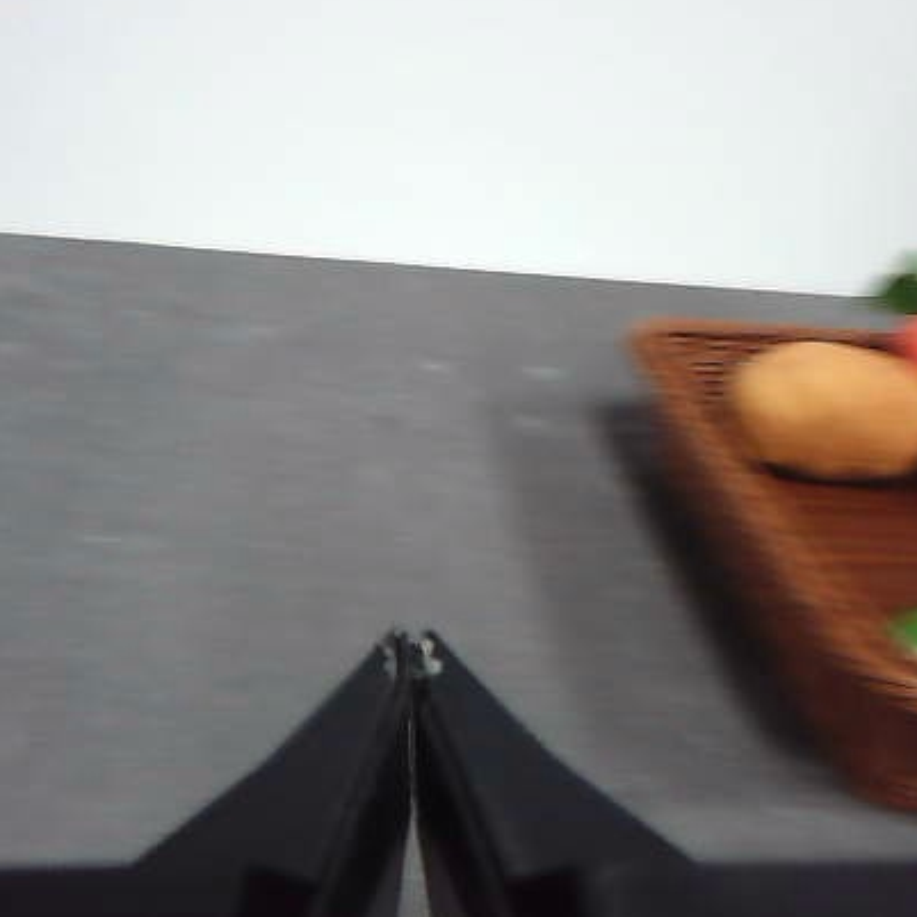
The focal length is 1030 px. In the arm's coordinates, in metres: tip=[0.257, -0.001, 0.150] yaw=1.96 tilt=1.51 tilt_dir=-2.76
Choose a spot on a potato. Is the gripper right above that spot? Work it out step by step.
Potato: at (822, 409)
Where the gripper would land: below the picture
Offset right in the picture ≈ 0.190 m
Offset up in the picture ≈ 0.315 m
Picture right, in the arm's axes = (cos(yaw), sin(yaw)) = (cos(1.96), sin(1.96)) = (-0.379, 0.925)
Picture up, in the arm's axes = (-sin(yaw), cos(yaw)) = (-0.925, -0.379)
Move = offset right × picture right + offset up × picture up = 0.190 × (-0.379, 0.925) + 0.315 × (-0.925, -0.379) = (-0.363, 0.056) m
Goal = tip + move = (0.257, -0.001) + (-0.363, 0.056) = (-0.106, 0.055) m
Length of the move = √((-0.363)² + 0.056²) = 0.367 m
Lined up (within 0.02 m)? 0.367 ≥ 0.02, so no
